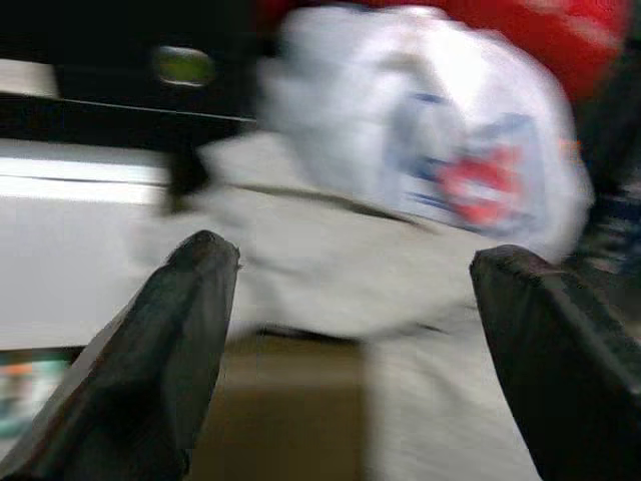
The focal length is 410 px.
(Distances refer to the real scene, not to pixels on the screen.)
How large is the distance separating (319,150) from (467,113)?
0.149 metres

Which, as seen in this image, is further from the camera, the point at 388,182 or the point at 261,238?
the point at 388,182

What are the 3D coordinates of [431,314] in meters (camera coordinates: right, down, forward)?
(0.074, 0.050, 0.269)

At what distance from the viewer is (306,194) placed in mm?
306

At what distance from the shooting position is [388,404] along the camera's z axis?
24.7cm

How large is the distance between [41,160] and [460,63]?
1.151 ft

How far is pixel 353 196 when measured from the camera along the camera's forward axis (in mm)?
325

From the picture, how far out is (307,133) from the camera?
1.069 ft

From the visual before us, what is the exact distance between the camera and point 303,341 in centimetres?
25.4

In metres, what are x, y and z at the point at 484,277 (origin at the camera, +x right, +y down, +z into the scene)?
(0.038, 0.009, 0.094)

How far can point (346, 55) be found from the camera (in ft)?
1.048

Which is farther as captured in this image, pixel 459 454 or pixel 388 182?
pixel 388 182

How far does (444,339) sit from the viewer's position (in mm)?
264

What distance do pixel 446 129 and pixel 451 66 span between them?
0.061 meters

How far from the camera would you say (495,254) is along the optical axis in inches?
3.70

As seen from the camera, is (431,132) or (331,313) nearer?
(331,313)

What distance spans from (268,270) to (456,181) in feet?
0.687

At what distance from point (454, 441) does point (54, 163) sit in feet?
1.073

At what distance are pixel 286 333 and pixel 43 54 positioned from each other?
229mm

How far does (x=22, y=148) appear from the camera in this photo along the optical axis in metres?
0.281

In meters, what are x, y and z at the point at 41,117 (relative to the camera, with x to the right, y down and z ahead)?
(-0.185, -0.081, 0.273)
